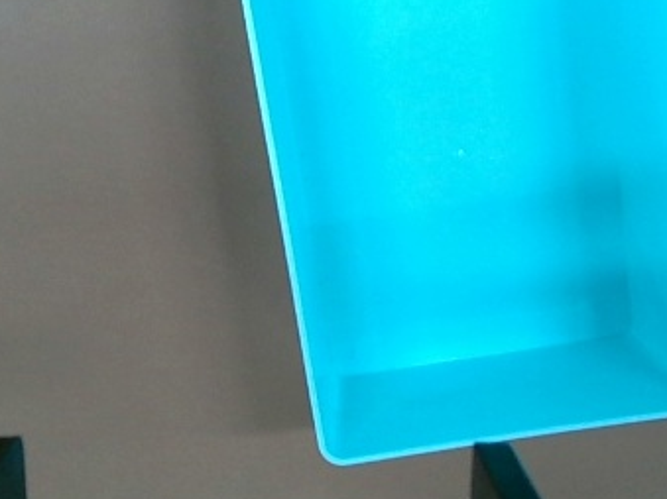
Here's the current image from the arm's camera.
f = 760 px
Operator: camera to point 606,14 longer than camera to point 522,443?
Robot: no
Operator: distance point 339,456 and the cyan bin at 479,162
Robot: About 212 millimeters, straight-line.
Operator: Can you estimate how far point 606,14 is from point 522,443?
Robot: 302 millimeters
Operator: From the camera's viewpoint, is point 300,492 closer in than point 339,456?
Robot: no
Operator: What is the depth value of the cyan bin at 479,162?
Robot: Depth: 515 millimeters.
